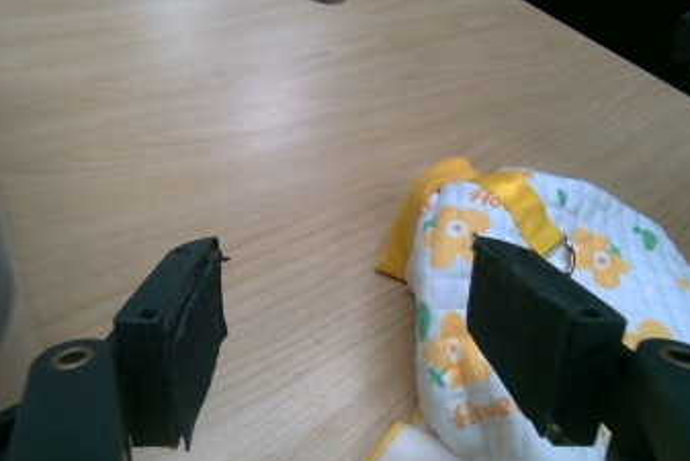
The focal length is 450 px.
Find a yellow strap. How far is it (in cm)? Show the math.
Position in the image: (506, 185)
Endpoints: (493, 175), (558, 246)
Apparent size = sqrt((558 - 493)^2 + (246 - 175)^2) = 96 px
Real size: about 4.3 cm
Distance = focal length * real size / apparent size = 450 * 4.3 / 96 = 20.2 cm
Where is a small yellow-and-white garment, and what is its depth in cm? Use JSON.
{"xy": [633, 269], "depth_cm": 20.4}
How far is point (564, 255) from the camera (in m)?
0.200
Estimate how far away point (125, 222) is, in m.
0.235
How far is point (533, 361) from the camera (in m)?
0.079
